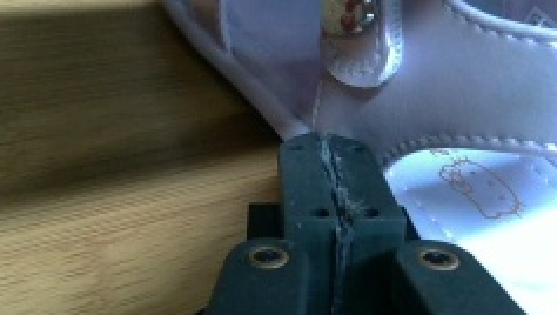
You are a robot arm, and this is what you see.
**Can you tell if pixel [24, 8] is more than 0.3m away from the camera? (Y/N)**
N

